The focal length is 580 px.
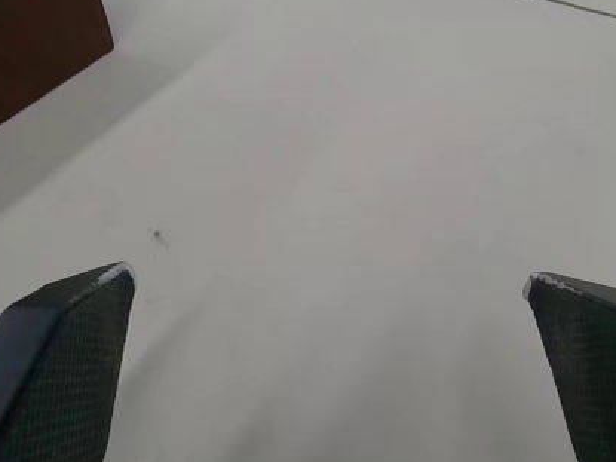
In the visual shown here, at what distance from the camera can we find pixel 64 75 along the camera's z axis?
0.21 metres

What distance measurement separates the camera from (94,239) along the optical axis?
163mm

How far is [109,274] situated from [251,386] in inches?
2.10

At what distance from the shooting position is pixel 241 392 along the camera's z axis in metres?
0.13

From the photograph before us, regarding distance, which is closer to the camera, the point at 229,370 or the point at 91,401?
the point at 91,401

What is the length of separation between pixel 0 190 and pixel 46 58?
0.159ft

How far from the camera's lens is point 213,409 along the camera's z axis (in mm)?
129

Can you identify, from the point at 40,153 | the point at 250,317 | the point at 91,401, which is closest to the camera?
the point at 91,401

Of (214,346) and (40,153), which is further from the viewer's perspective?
(40,153)

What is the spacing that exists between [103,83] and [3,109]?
0.118ft

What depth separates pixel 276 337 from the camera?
14.0cm

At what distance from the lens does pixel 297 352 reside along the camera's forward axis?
13.7 cm

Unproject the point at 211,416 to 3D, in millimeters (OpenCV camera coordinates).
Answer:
(-22, 41, 128)

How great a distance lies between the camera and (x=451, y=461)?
0.11 m

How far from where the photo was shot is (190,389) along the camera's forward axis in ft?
0.43

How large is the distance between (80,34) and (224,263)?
106 millimetres

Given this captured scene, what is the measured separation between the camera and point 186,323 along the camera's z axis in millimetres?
143

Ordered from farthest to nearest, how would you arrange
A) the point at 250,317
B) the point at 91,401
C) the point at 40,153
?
the point at 40,153 > the point at 250,317 > the point at 91,401

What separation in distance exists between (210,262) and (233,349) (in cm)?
2.8

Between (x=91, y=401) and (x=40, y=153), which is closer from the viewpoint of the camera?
(x=91, y=401)

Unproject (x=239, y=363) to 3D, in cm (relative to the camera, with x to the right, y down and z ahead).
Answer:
(-1.6, 3.1, 13.6)

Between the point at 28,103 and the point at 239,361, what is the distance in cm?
13.0

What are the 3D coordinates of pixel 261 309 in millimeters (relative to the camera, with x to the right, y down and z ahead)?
(-12, 20, 145)
